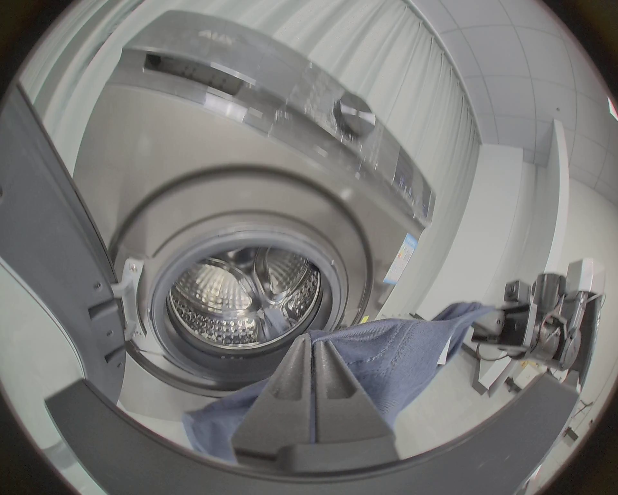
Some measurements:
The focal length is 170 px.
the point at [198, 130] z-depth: 12.5 cm
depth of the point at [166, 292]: 16.8 cm
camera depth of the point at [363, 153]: 19.7 cm
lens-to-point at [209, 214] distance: 16.9 cm
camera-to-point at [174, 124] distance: 11.2 cm
